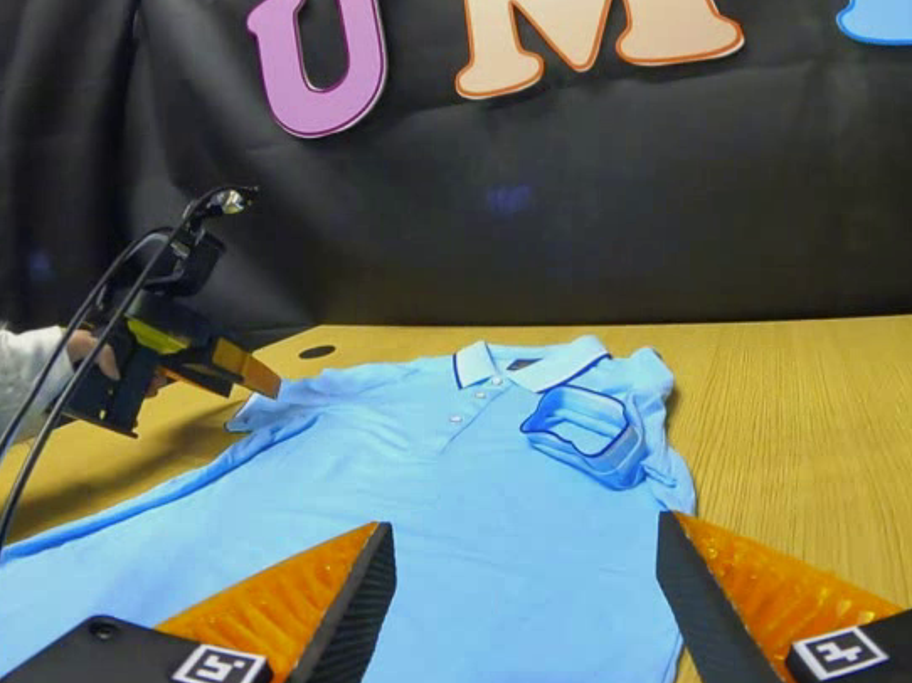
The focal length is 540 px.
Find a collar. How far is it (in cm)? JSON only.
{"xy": [477, 362], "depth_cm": 57.4}
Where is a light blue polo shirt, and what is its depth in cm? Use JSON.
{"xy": [492, 446], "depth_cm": 39.8}
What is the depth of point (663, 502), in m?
0.290
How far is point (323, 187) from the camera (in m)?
0.790
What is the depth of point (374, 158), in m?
0.747
